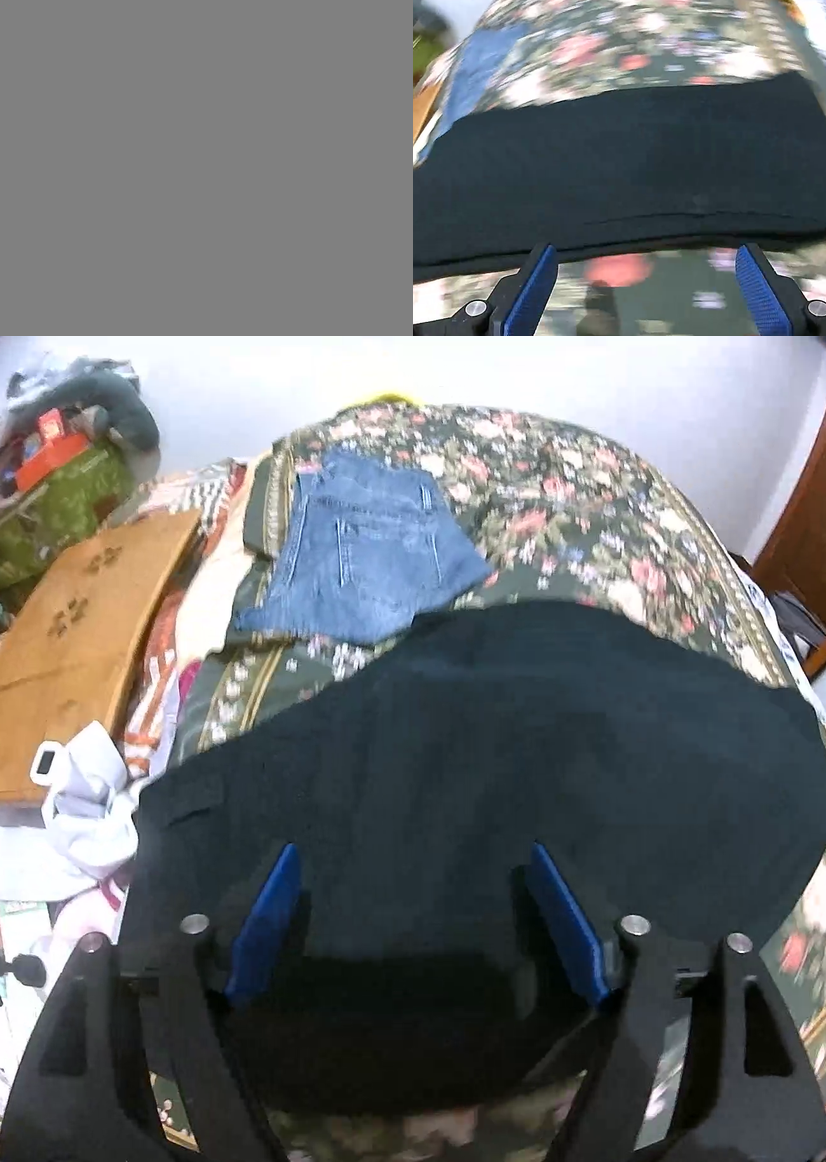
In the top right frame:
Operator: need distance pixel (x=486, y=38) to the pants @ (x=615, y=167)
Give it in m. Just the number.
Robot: 0.588
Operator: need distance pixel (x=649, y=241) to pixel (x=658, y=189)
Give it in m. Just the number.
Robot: 0.042
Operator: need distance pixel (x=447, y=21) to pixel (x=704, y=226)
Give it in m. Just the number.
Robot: 1.865
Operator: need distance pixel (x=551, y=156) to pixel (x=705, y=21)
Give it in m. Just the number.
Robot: 0.295
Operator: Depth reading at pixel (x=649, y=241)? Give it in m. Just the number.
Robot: 0.167
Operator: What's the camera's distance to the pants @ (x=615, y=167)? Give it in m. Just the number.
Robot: 0.215
